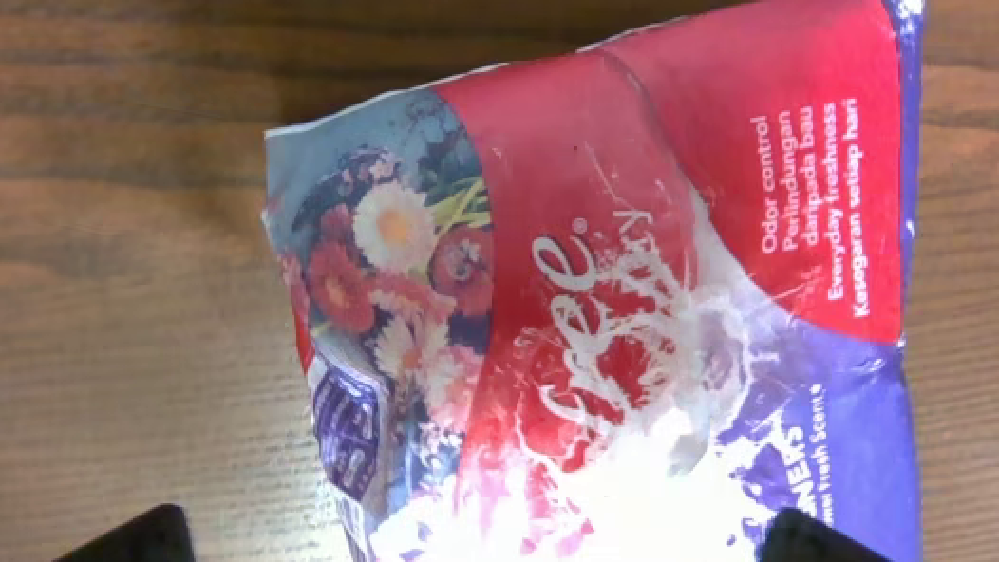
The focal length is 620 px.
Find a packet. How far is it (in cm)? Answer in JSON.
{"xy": [591, 234], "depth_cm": 9.9}
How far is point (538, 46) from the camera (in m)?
0.145
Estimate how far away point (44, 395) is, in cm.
15.0
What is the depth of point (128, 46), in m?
0.133
